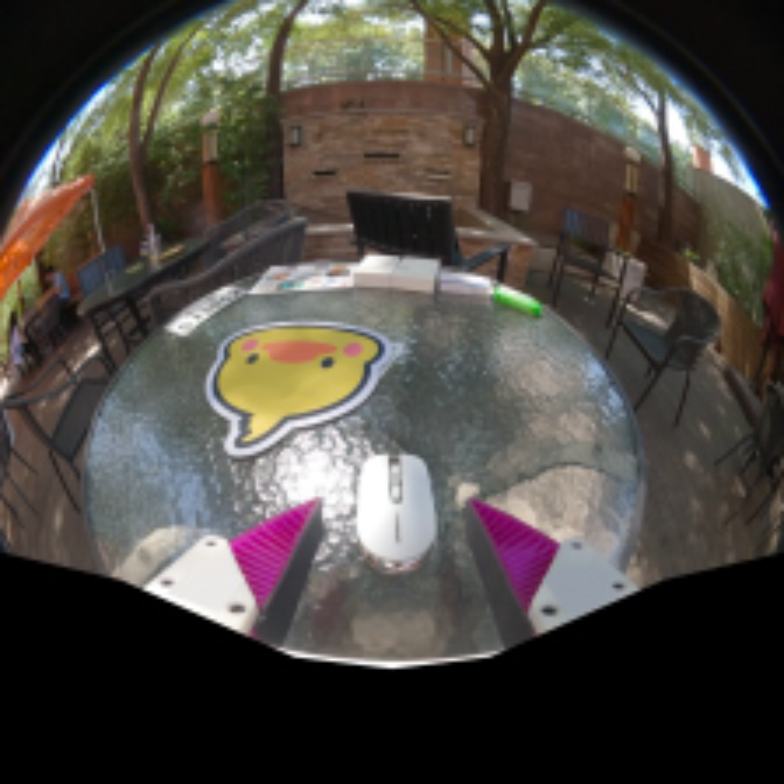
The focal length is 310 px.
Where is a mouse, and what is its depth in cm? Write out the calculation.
Pixel: (397, 509)
Edges: (358, 514), (432, 514)
Apparent size = 432 - 358 = 74 px
True size ≈ 5.3 cm
Depth = focal length × true size / apparent size = 310 × 5.3 / 74 = 22.2 cm
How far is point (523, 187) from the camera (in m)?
3.373
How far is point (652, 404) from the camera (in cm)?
139.0
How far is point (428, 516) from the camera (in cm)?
20.6
